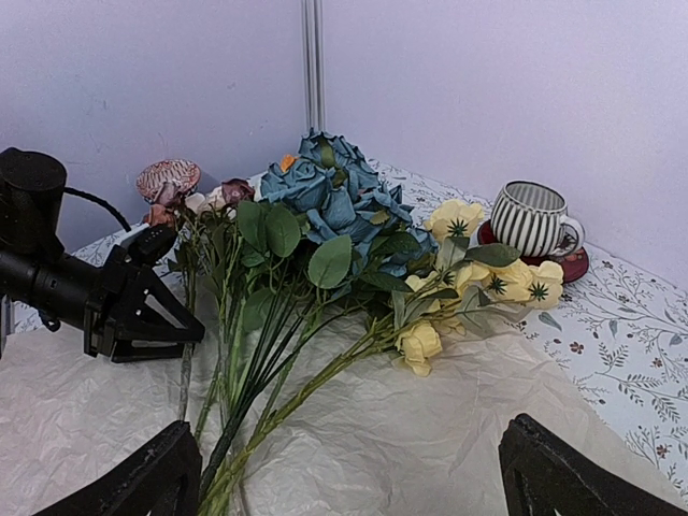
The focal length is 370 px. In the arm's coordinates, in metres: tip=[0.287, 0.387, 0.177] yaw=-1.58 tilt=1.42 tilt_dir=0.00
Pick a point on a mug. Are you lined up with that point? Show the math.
Mug: at (529, 220)
Where the gripper would land if lowered straight down: below the picture
Error right in the picture ≈ 0.212 m
Error up in the picture ≈ 0.300 m
Picture right, in the arm's axes = (cos(yaw), sin(yaw)) = (cos(-1.58), sin(-1.58)) = (-0.009, -1.000)
Picture up, in the arm's axes = (-sin(yaw), cos(yaw)) = (1.000, -0.009)
Move = error right · picture right + error up · picture up = 0.212 · (-0.009, -1.000) + 0.300 · (1.000, -0.009) = (0.298, -0.215) m
Target = tip + move = (0.287, 0.387) + (0.298, -0.215) = (0.585, 0.172) m
Distance to move = √(0.298² + (-0.215)²) = 0.367 m
Lined up (within 0.02 m)? 0.367 ≥ 0.02, so no
